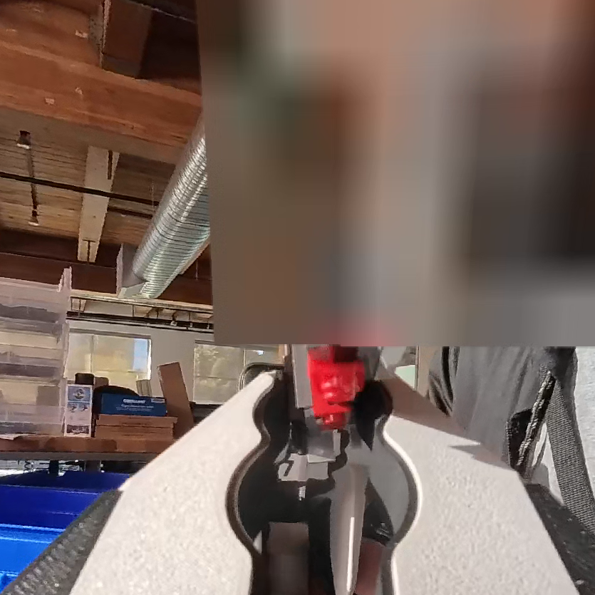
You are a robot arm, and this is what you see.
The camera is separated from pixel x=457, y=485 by 8.9 cm.
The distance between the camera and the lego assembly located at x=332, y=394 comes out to 11.5 cm.
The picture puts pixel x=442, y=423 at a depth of 10.7 cm.
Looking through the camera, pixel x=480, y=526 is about 8.0 cm away.
